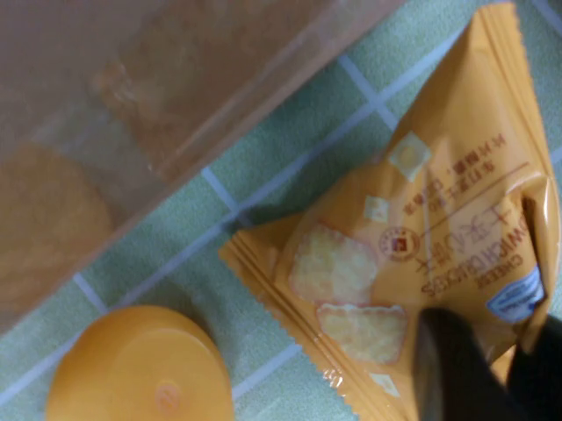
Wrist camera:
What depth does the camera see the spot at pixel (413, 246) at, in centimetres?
10.5 cm
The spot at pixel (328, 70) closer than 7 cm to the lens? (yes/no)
no
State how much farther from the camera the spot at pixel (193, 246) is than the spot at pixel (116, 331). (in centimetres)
3.4 cm
